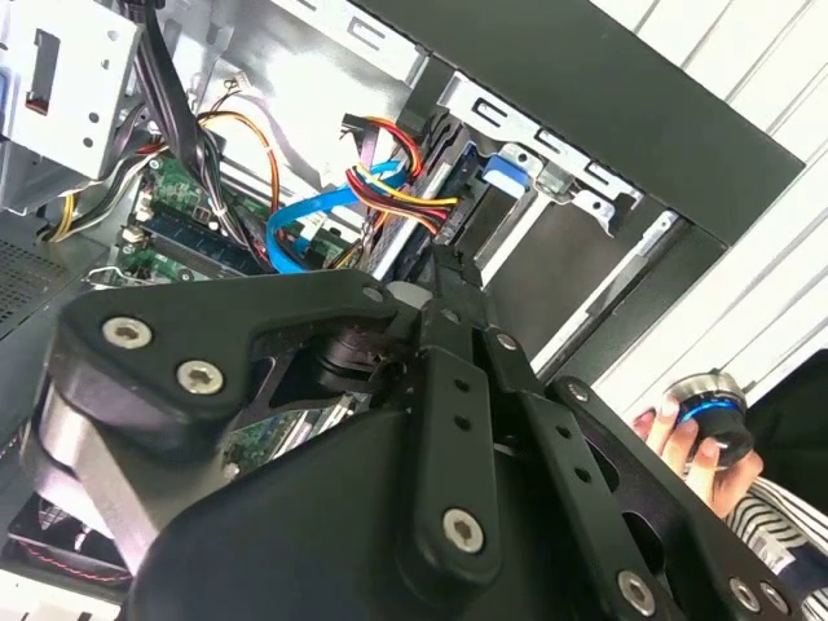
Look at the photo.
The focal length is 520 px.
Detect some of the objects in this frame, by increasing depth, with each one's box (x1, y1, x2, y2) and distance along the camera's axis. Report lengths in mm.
- green circuit board: [149, 155, 269, 224], 346 mm
- green circuit board: [118, 248, 207, 283], 377 mm

